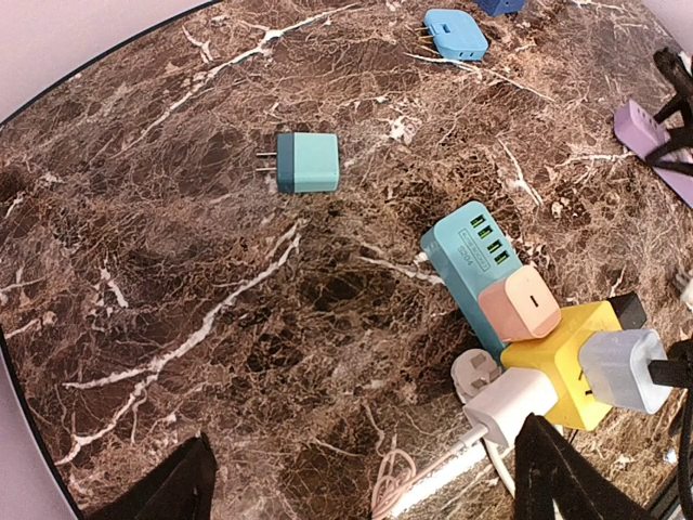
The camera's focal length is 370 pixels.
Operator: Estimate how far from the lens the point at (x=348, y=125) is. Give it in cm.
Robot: That's 29.7 centimeters.
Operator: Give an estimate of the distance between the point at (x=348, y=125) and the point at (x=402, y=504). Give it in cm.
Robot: About 30.4 centimeters apart.
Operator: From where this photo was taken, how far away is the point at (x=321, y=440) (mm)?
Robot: It's roughly 241 millimeters from the lens.
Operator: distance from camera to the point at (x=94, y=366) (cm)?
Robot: The depth is 23.8 centimeters.
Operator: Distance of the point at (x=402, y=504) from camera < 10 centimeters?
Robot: no
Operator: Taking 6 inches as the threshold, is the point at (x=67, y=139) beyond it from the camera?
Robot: yes
